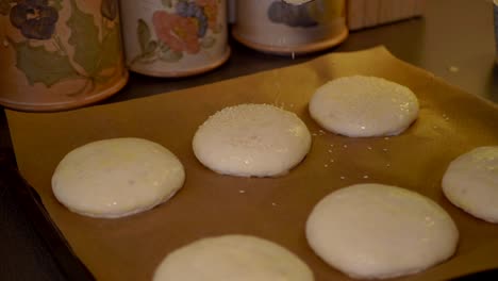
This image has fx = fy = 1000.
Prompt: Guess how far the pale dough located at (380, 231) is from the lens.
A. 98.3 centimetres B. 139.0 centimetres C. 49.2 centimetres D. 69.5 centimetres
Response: D

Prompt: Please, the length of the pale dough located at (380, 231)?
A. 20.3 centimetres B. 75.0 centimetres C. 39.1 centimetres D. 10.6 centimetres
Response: D

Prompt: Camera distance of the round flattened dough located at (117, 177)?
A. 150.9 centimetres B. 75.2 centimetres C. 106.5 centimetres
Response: B

